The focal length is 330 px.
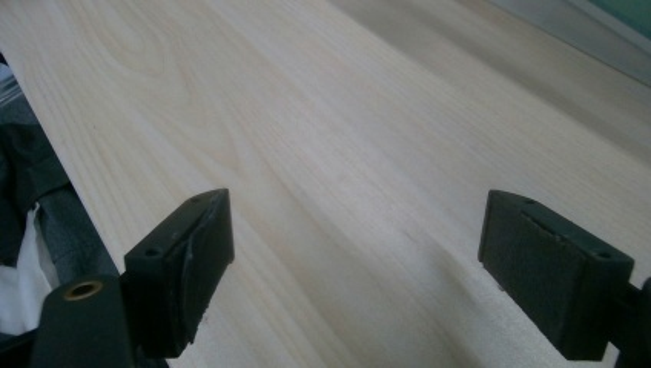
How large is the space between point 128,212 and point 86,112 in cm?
6.7

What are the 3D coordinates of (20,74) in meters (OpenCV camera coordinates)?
(-0.171, -0.062, 0.187)

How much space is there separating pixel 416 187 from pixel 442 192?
0.41 inches

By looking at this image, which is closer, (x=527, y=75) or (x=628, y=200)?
(x=628, y=200)

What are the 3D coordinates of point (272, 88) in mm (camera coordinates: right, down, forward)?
(-26, -47, 165)

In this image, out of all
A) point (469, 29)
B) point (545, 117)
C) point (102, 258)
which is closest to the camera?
point (545, 117)

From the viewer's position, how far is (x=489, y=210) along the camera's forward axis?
0.09m

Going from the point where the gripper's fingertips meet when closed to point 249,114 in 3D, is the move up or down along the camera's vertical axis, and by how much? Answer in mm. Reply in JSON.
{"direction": "up", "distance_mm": 40}

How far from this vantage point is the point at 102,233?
0.460ft

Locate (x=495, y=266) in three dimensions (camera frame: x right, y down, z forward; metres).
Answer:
(0.046, 0.022, 0.090)

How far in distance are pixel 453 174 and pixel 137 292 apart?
0.388ft

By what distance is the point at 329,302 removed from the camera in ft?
0.40

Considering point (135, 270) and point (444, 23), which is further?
point (444, 23)

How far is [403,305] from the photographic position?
4.65 inches

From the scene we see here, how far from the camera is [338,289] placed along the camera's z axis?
0.12m

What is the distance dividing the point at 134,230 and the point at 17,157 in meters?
0.23

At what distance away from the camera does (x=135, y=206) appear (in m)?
0.14

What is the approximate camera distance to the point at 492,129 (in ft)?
0.47

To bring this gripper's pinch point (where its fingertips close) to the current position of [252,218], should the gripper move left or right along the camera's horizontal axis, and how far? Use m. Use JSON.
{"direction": "left", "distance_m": 0.039}

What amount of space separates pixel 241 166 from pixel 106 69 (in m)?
0.11

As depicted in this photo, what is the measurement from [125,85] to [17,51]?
8.1 cm

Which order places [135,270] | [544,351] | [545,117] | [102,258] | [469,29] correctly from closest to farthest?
[135,270], [544,351], [545,117], [469,29], [102,258]

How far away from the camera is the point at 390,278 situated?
0.402 feet

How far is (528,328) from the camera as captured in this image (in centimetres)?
11.2

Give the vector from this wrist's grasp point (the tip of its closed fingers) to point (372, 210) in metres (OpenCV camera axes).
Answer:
(0.010, 0.004, 0.022)

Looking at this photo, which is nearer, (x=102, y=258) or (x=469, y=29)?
(x=469, y=29)

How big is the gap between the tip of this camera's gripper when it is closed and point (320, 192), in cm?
2.9
